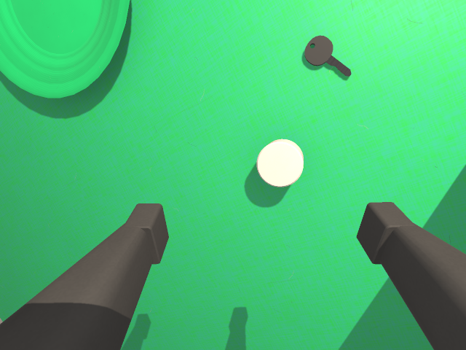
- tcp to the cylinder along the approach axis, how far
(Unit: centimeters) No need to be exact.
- 11 centimeters
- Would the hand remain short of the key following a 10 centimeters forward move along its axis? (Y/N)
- Y
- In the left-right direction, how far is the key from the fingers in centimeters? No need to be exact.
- 6 centimeters right
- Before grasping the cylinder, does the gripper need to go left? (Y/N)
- N
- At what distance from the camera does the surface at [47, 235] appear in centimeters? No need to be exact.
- 37 centimeters
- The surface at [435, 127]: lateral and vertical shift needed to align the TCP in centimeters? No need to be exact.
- 15 centimeters right and 0 centimeters up
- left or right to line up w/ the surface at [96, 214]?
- left
